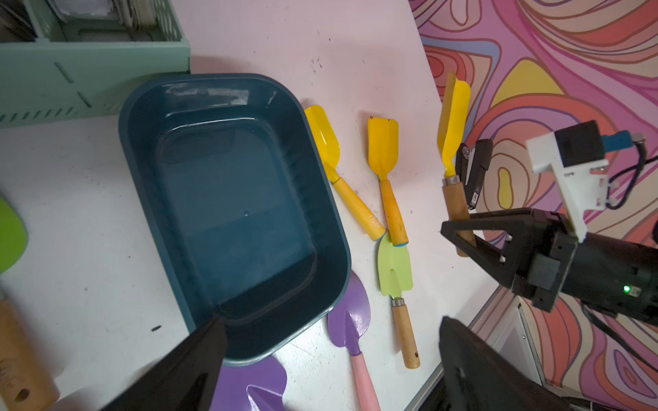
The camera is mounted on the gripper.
Going straight to the wooden handle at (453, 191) from the shovel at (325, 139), does the wrist move toward the image's right or left side?

right

If the gripper moves right in the camera's view, relative to the wooden handle is it heading away from it or toward it?

toward it

